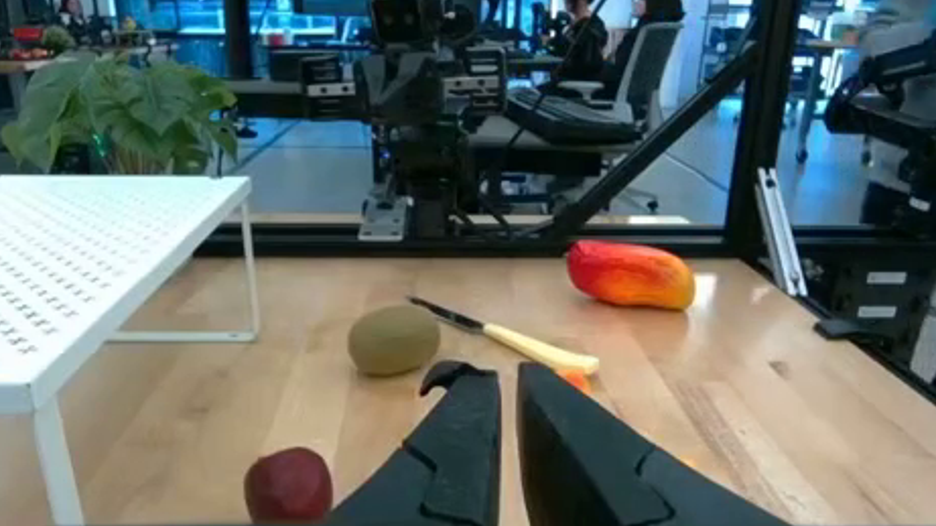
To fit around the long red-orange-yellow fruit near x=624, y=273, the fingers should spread 55 mm.
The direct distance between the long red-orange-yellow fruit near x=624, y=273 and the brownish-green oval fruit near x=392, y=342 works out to 244 mm.
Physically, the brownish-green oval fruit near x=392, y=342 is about 69 mm in length.
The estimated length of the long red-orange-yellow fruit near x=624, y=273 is 113 mm.
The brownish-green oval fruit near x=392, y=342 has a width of 49 mm.
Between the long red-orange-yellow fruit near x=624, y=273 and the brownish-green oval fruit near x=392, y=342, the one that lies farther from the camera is the long red-orange-yellow fruit.
